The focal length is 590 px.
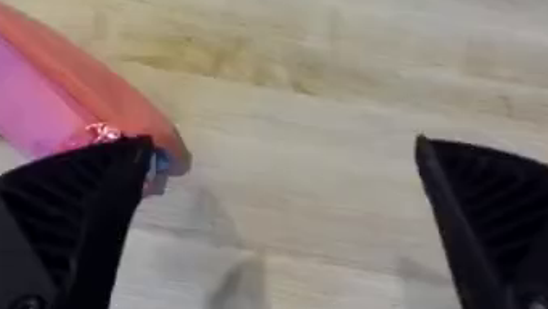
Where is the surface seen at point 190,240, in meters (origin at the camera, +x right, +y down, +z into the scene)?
(-0.064, 0.065, 0.462)

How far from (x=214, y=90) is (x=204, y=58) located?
0.03 m

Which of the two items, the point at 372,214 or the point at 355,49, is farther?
the point at 355,49

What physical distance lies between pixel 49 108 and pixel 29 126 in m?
0.03

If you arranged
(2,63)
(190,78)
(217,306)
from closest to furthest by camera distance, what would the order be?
(2,63) < (217,306) < (190,78)

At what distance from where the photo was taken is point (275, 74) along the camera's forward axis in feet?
1.67

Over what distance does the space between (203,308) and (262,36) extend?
0.23 m

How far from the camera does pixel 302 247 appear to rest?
465 mm

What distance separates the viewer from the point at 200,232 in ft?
1.52

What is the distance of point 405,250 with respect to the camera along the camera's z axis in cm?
46.9

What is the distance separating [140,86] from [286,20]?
0.472 ft

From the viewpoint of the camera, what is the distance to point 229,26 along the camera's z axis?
0.52 meters

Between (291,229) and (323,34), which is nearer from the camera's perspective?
(291,229)

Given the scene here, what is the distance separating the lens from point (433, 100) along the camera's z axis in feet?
1.67

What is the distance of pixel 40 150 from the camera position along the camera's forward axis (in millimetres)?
424

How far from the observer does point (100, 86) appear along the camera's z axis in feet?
1.36

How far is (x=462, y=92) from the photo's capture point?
514 millimetres

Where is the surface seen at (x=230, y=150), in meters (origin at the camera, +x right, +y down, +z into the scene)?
(-0.036, -0.004, 0.485)

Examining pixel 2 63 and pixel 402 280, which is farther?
pixel 402 280

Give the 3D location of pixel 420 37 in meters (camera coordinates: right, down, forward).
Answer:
(0.134, -0.107, 0.529)

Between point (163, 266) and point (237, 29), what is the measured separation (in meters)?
0.21

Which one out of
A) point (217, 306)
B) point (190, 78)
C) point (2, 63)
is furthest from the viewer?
point (190, 78)

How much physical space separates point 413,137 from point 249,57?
158mm
